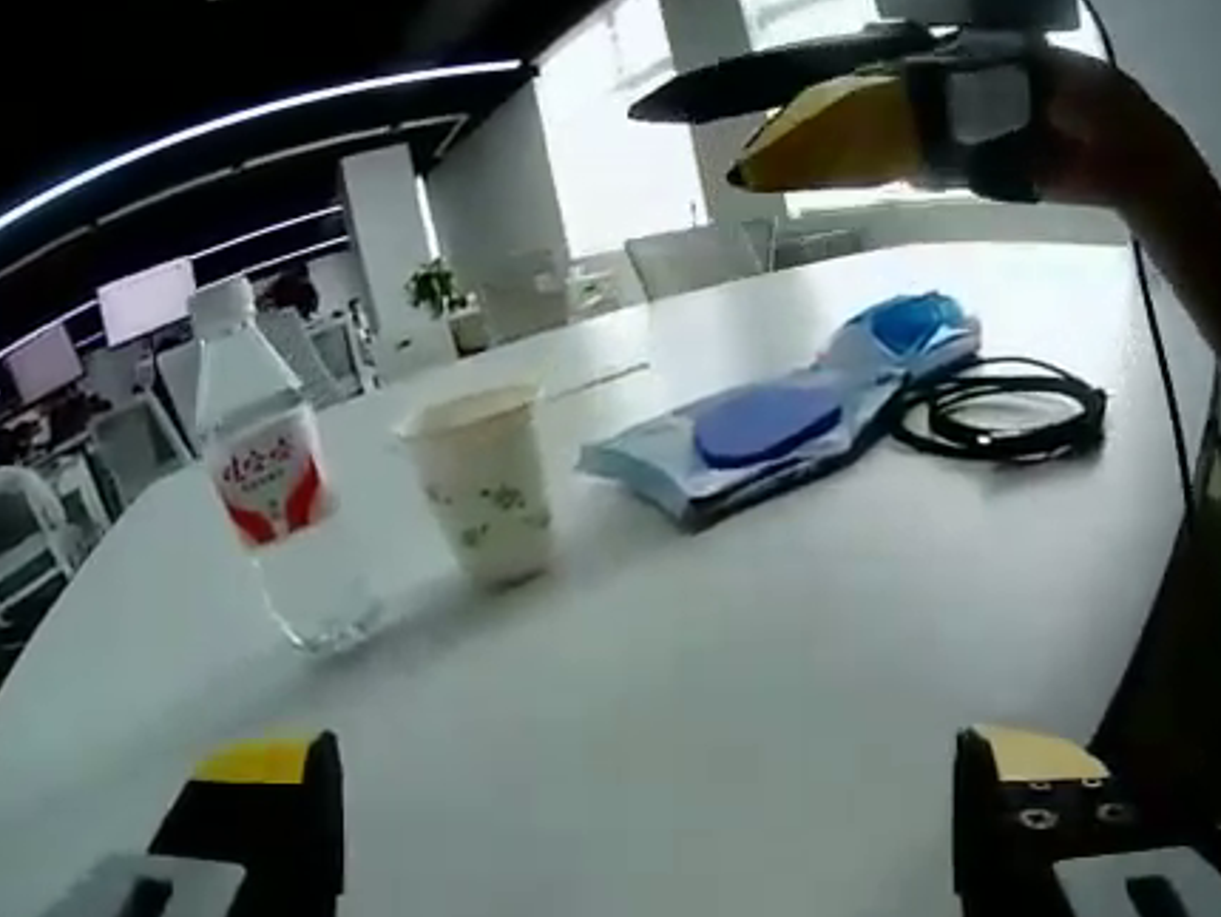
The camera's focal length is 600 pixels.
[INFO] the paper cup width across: 0.056m
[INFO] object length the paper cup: 0.094m
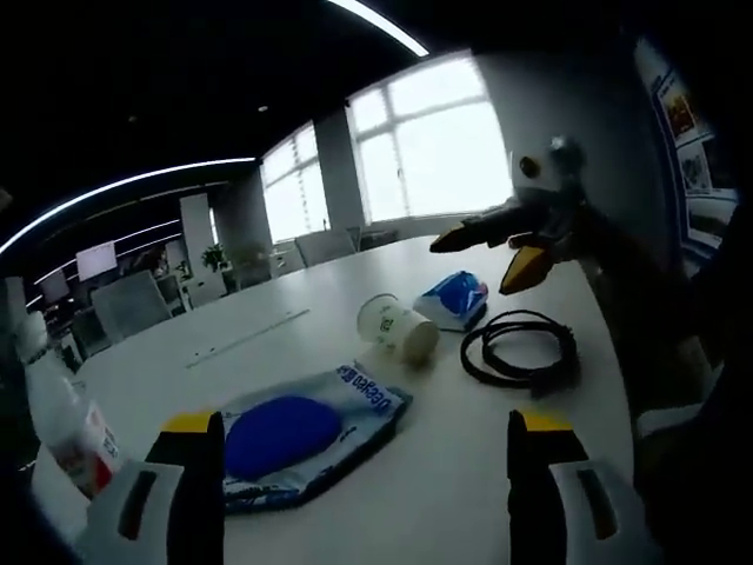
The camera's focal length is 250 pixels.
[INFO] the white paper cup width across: 0.052m
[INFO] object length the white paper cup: 0.102m
